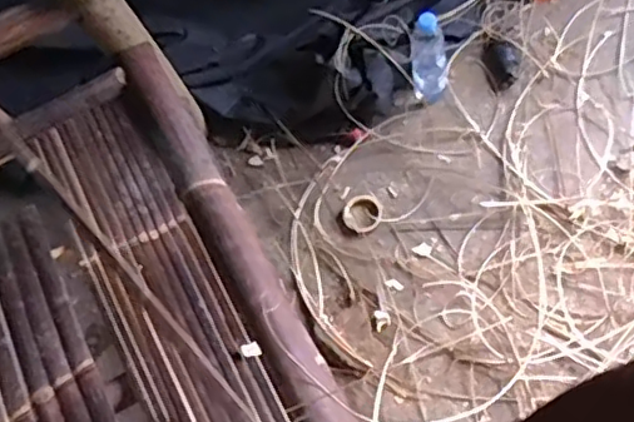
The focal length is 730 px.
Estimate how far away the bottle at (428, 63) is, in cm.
142.4
